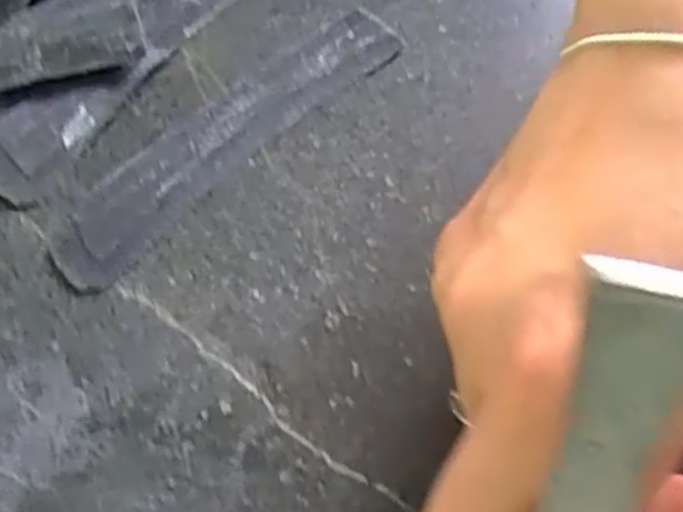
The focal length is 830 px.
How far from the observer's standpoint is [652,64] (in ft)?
0.587

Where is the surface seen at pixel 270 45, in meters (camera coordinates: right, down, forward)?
(-0.030, -0.090, 0.357)

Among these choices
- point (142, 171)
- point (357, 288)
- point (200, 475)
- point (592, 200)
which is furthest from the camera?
point (142, 171)

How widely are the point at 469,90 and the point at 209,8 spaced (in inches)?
4.75

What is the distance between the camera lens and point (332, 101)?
1.107 ft

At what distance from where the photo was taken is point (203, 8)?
368 mm

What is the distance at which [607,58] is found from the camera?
0.187 metres

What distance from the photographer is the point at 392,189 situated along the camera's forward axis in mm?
311

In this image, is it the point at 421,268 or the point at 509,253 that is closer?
the point at 509,253

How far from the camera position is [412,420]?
25.9cm

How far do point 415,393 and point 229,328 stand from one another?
0.068 metres

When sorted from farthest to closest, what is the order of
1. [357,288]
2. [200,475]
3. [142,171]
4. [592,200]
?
[142,171]
[357,288]
[200,475]
[592,200]

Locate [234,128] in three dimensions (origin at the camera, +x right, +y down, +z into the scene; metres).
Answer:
(-0.042, -0.050, 0.328)

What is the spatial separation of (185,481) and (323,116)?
0.152m

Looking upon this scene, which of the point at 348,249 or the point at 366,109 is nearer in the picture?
the point at 348,249

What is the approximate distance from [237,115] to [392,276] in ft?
0.313

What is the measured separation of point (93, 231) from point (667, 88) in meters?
0.211

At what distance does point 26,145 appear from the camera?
33.1cm

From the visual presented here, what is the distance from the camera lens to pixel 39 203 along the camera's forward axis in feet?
1.048

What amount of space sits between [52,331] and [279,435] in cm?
8.9

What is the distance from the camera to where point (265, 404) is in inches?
10.56

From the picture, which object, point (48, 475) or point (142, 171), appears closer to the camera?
point (48, 475)

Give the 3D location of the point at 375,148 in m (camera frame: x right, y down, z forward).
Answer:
(0.013, -0.042, 0.321)
